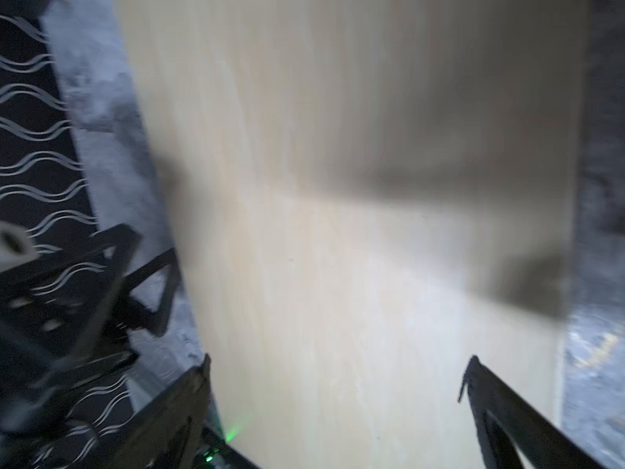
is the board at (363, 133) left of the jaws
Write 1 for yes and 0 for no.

0

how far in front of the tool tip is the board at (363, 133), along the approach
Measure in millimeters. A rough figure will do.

82 mm

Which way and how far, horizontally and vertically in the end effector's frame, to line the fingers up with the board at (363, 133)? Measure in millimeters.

right: 11 mm, up: 69 mm

